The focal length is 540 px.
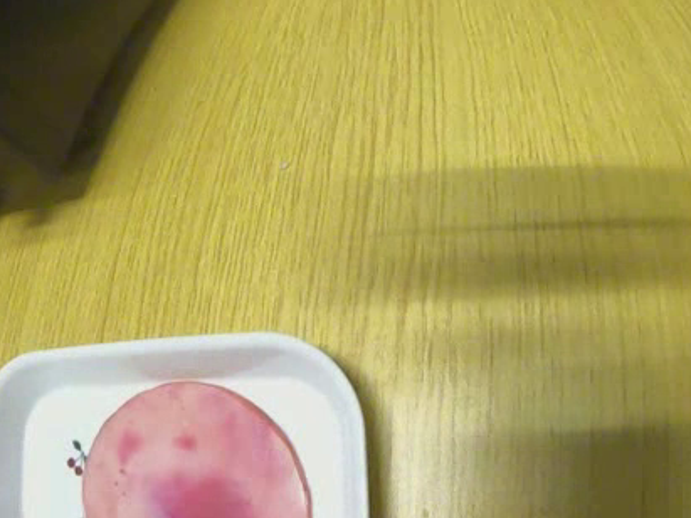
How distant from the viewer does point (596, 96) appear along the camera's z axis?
0.191 metres

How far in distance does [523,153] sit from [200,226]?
0.121m

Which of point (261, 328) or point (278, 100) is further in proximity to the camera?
point (278, 100)

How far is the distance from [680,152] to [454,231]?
96 mm

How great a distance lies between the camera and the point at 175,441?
0.151m

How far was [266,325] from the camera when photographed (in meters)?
0.172

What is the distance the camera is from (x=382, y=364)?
6.16 inches

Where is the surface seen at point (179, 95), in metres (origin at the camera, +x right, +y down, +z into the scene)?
(-0.081, -0.096, 0.247)

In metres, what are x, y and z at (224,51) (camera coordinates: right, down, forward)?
(-0.062, -0.126, 0.257)

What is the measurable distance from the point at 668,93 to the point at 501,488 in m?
0.188

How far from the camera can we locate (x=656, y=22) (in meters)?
0.208

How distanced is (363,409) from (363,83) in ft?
0.499

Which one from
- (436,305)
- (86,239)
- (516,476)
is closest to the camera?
(516,476)

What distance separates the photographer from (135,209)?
21.6 centimetres

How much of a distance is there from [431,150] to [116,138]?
0.499 ft

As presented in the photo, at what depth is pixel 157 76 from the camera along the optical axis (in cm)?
26.1

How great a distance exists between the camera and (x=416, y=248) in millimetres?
174

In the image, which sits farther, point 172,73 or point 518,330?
point 172,73

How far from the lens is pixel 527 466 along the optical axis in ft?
0.428

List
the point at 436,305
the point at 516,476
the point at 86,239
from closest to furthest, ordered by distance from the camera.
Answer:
1. the point at 516,476
2. the point at 436,305
3. the point at 86,239

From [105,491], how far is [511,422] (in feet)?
0.431

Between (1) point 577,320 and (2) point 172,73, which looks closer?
(1) point 577,320

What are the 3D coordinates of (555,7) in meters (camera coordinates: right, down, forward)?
(0.097, -0.147, 0.223)
